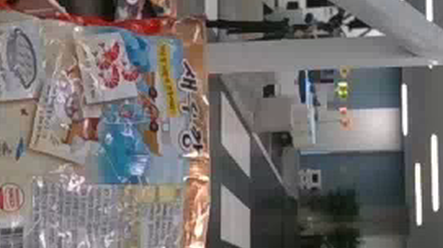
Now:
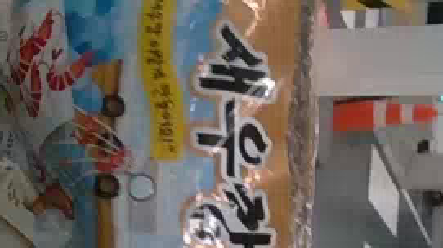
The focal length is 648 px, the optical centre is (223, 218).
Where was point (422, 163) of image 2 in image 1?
[269, 107]
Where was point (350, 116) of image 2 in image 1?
hidden
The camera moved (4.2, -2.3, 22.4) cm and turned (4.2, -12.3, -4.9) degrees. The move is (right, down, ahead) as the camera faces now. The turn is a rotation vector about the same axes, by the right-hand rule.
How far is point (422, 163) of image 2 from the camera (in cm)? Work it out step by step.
In image 1: (269, 107)
Lens distortion: small
Corrected for the turn = (269, 107) rotated by (-4.2, 12.3, 4.9) degrees = (420, 163)
Shift in x = 420 − 422 = -2 px, too small to triangulate
Depth by eye ≈ 645.6 cm
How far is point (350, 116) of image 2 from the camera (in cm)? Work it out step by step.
In image 1: hidden, so can't triangulate
Depth by eye ≈ 405.3 cm
